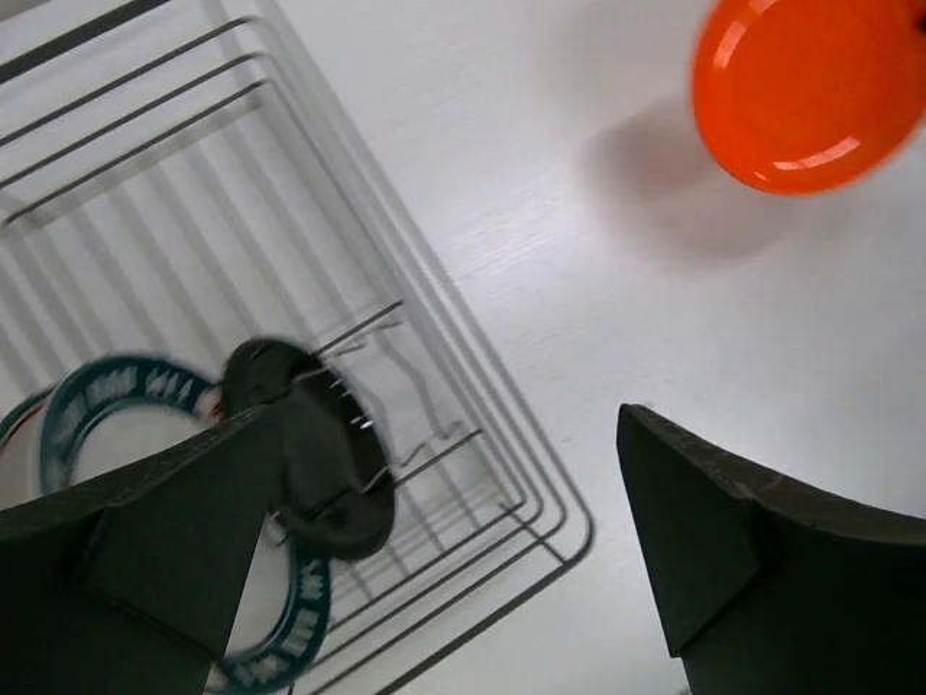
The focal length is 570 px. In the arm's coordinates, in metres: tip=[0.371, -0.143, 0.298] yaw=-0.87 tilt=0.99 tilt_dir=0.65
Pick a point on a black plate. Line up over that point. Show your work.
Black plate: at (336, 456)
Spot straight below the gripper: (428, 415)
Offset right in the picture ≈ -0.059 m
Offset up in the picture ≈ -0.026 m
Picture right, in the arm's axes = (cos(yaw), sin(yaw)) = (cos(-0.87), sin(-0.87)) = (0.645, -0.764)
Picture up, in the arm's axes = (-sin(yaw), cos(yaw)) = (0.764, 0.645)
Move = offset right * picture right + offset up * picture up = -0.059 * (0.645, -0.764) + (-0.026) * (0.764, 0.645) = (-0.058, 0.028) m
New position = tip + move = (0.371, -0.143) + (-0.058, 0.028) = (0.313, -0.115) m
Length of the move = sqrt((-0.058)^2 + 0.028^2) = 0.064 m
Lined up before the move (within 0.02 m)? 0.064 >= 0.02, so no
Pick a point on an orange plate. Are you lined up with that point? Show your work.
Orange plate: at (808, 87)
Spot straight below the gripper: (428, 415)
Offset right in the picture ≈ 0.261 m
Offset up in the picture ≈ 0.224 m
Picture right, in the arm's axes = (cos(yaw), sin(yaw)) = (cos(-0.87), sin(-0.87)) = (0.645, -0.764)
Picture up, in the arm's axes = (-sin(yaw), cos(yaw)) = (0.764, 0.645)
Move = offset right * picture right + offset up * picture up = 0.261 * (0.645, -0.764) + 0.224 * (0.764, 0.645) = (0.339, -0.055) m
New position = tip + move = (0.371, -0.143) + (0.339, -0.055) = (0.710, -0.198) m
Length of the move = sqrt(0.339^2 + (-0.055)^2) = 0.343 m
Lined up (within 0.02 m)? 0.343 >= 0.02, so no
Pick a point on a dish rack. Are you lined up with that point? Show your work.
Dish rack: at (197, 203)
Spot straight below the gripper: (428, 415)
Offset right in the picture ≈ -0.173 m
Offset up in the picture ≈ 0.156 m
Picture right, in the arm's axes = (cos(yaw), sin(yaw)) = (cos(-0.87), sin(-0.87)) = (0.645, -0.764)
Picture up, in the arm's axes = (-sin(yaw), cos(yaw)) = (0.764, 0.645)
Move = offset right * picture right + offset up * picture up = -0.173 * (0.645, -0.764) + 0.156 * (0.764, 0.645) = (0.008, 0.233) m
New position = tip + move = (0.371, -0.143) + (0.008, 0.233) = (0.379, 0.090) m
Length of the move = sqrt(0.008^2 + 0.233^2) = 0.233 m
Lined up (within 0.02 m)? 0.233 >= 0.02, so no
